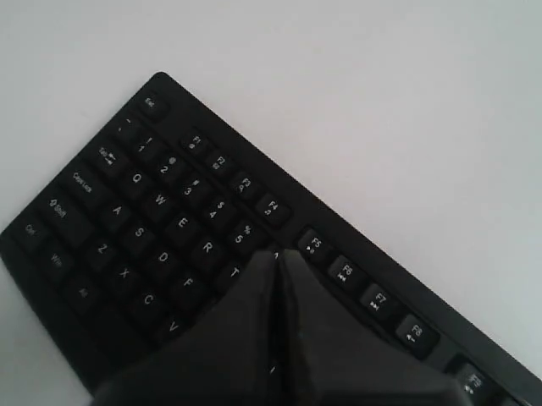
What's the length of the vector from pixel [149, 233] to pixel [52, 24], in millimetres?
Straight line: 181 mm.
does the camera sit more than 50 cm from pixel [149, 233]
Nope.
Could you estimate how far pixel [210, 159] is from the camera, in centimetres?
Its depth is about 22.3 cm.
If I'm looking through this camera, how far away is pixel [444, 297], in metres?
Looks like 0.202 m.
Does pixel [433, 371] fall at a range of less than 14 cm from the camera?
Yep.
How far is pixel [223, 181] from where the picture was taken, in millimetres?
About 218 mm from the camera.
